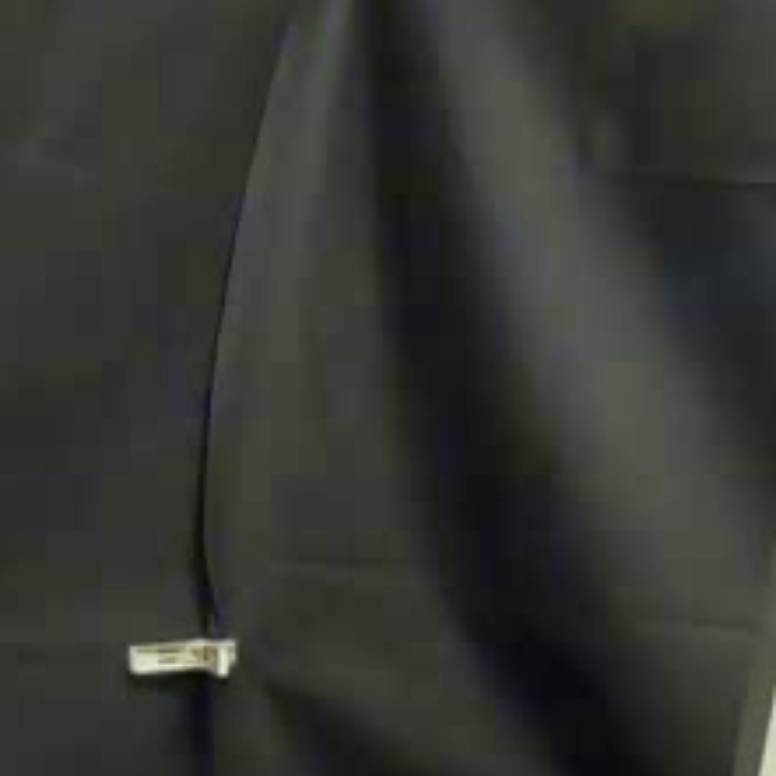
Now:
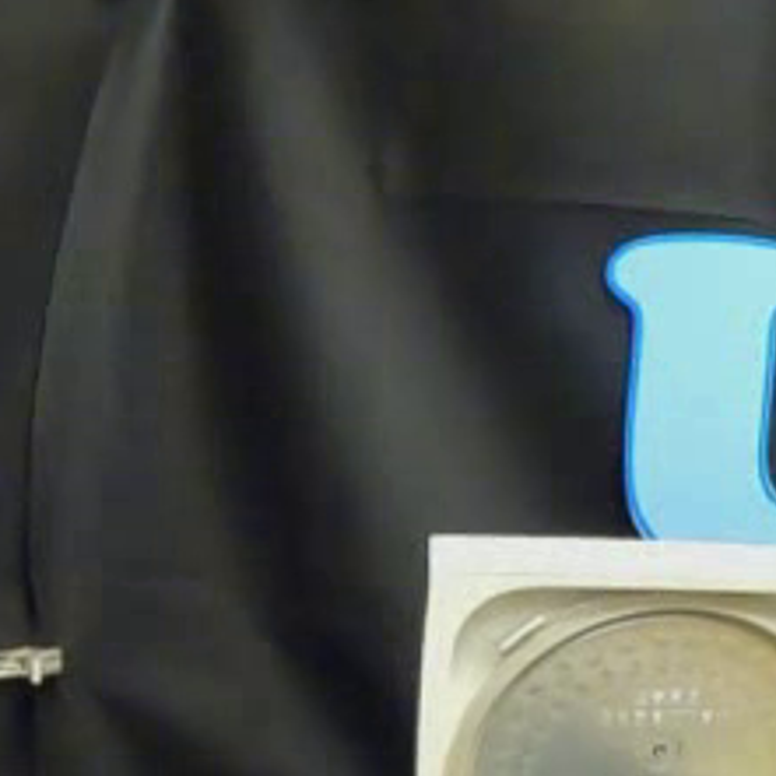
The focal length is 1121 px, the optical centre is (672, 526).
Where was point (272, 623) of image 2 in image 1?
[465, 612]
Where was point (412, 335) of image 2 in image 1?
[627, 317]
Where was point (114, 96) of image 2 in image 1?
[295, 62]
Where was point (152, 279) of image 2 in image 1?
[339, 254]
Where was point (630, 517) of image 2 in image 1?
out of view
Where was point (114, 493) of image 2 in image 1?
[296, 476]
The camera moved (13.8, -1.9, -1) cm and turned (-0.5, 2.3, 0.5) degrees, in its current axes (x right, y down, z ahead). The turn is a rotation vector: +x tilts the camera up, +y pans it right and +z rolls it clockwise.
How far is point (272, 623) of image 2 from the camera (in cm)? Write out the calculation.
In image 1: (465, 612)
Lens distortion: too large to triangulate
Estimated depth ≈ 90.5 cm
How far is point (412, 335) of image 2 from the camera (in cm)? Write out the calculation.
In image 1: (627, 317)
Lens distortion: too large to triangulate
Estimated depth ≈ 87.3 cm
